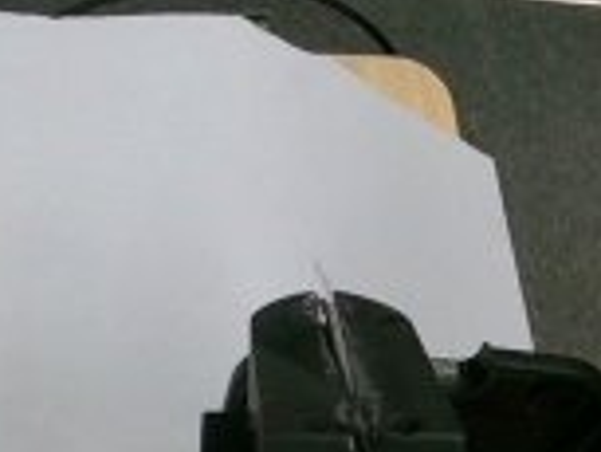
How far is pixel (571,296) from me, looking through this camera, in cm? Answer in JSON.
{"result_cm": 115.1}
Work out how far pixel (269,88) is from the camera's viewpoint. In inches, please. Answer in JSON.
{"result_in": 14.6}
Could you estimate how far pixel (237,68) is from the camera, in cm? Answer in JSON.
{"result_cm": 37.3}
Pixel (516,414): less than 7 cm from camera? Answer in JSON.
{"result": false}
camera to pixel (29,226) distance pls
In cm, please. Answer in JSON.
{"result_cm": 31.9}
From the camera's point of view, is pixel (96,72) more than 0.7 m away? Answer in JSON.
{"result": false}
